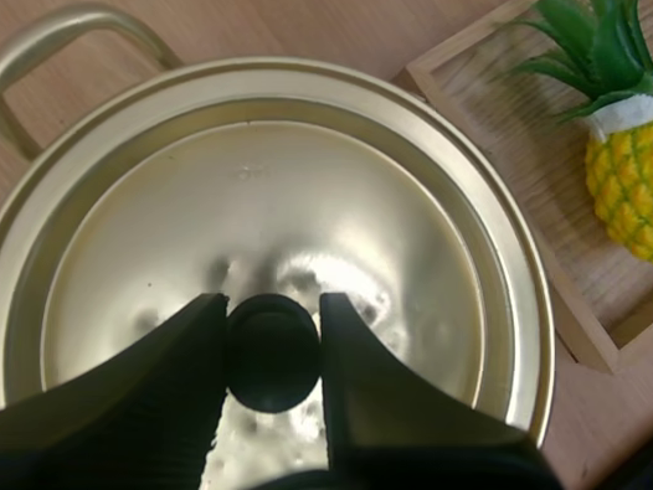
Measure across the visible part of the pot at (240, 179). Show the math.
Physical size: about 15.5 cm
Edges: (0, 211), (527, 230)
Apparent size = sqrt((527 - 0)^2 + (230 - 211)^2) = 527 px
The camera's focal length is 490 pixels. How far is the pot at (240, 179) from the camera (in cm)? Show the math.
Depth = focal length * physical size / apparent size = 490 * 15.5 / 527 = 14.4 cm
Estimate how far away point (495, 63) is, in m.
0.229
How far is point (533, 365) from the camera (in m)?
0.147
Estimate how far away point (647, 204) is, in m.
0.184
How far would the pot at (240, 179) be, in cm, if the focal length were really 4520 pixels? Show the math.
Depth = focal length * physical size / apparent size = 4520 * 15.5 / 527 = 132.9 cm
